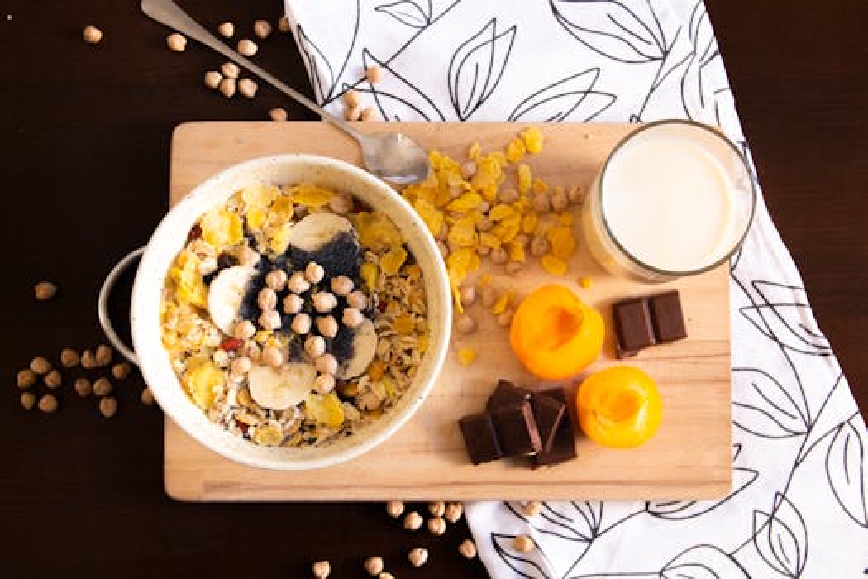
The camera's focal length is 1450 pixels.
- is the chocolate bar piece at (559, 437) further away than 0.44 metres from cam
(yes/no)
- Yes.
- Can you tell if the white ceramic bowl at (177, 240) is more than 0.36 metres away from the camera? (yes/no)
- Yes.
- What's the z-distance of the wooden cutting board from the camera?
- 0.748 metres.
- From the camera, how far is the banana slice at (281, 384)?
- 0.721 metres.
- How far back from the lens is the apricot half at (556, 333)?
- 0.732 metres.
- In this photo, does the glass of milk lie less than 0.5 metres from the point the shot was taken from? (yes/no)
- No.
